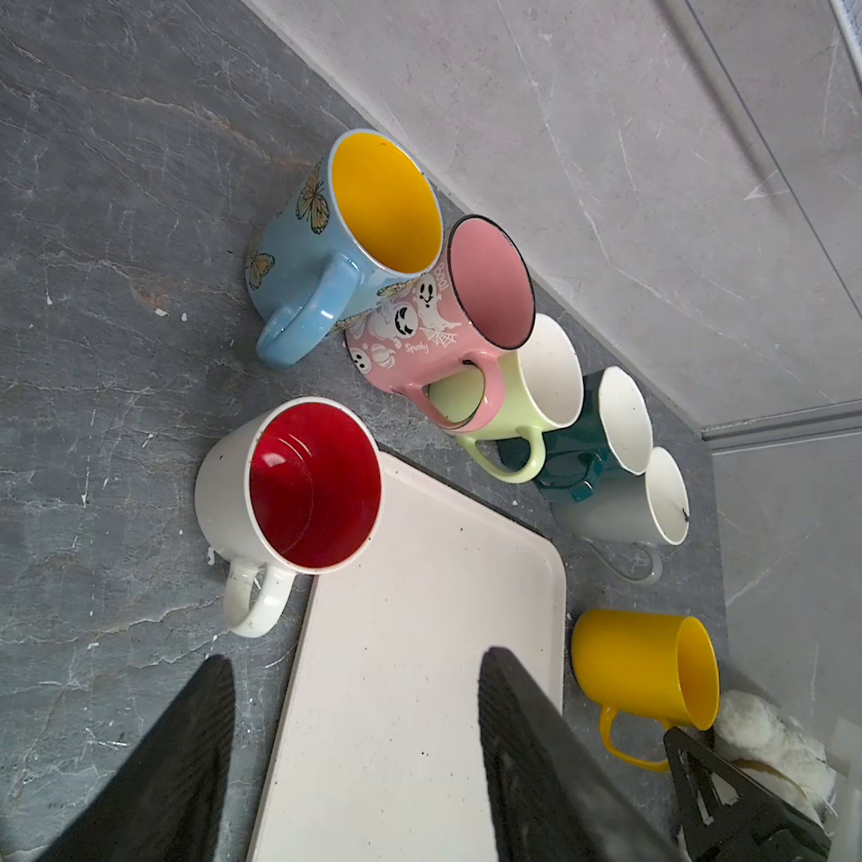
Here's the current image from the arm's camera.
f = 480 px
**how far to the yellow mug at 641,665 from the fingertips
I need it in cm. Just the number.**
42.3

